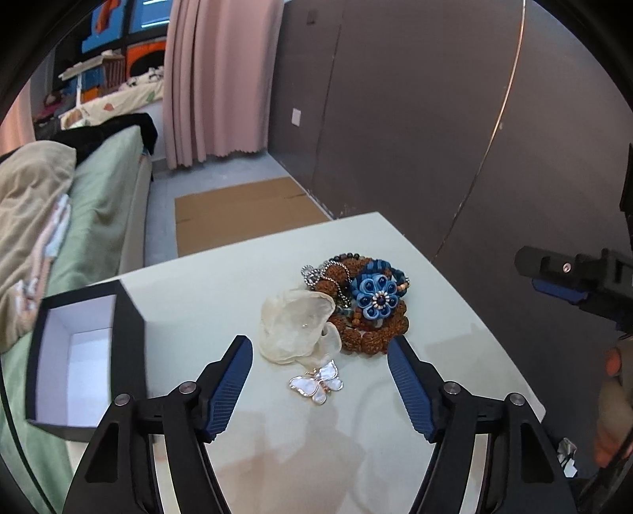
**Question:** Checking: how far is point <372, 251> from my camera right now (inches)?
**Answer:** ~11.4 in

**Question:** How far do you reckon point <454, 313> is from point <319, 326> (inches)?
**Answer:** ~6.2 in

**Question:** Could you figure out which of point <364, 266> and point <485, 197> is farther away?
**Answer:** point <485, 197>

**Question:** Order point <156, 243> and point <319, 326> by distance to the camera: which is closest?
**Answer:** point <319, 326>

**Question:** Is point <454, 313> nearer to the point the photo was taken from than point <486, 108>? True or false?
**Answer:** true

